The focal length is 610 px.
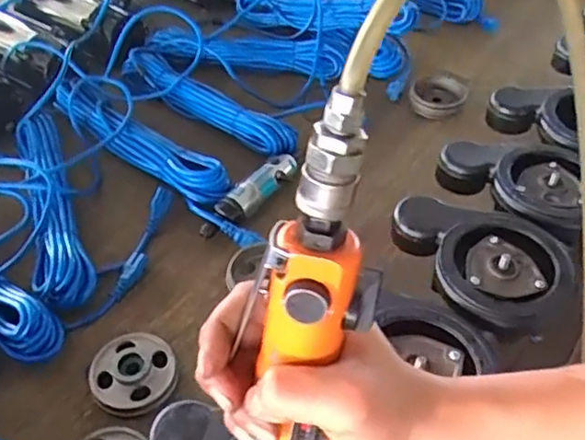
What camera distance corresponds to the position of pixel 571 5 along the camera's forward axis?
291 millimetres

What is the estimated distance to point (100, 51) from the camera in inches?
42.75

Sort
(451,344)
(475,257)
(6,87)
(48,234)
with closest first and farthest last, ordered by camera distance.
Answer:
(451,344) → (475,257) → (48,234) → (6,87)

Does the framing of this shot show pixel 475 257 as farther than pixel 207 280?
No

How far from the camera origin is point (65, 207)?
78.7cm

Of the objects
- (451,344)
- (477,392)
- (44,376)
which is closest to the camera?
(477,392)

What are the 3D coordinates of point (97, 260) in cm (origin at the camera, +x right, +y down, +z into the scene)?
(-25.2, 5.3, 78.1)

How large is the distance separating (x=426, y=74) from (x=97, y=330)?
0.69m

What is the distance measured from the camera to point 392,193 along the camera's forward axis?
0.84m

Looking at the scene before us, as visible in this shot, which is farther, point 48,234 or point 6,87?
point 6,87

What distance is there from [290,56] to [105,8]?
1.100 ft

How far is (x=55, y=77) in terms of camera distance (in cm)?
95.9

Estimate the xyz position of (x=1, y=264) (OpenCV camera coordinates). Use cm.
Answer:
(-35.9, 5.5, 74.1)

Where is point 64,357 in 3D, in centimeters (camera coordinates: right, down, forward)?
(-26.1, 15.8, 69.2)

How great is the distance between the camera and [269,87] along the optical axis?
3.539 feet

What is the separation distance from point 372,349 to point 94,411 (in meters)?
0.45

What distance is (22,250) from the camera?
738 mm

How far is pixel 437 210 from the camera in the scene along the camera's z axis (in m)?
0.58

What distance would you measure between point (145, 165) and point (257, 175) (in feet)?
0.56

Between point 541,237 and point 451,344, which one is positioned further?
point 541,237

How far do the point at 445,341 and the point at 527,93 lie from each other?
15.10 inches

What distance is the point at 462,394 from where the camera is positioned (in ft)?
1.00

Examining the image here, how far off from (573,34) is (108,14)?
92.9cm
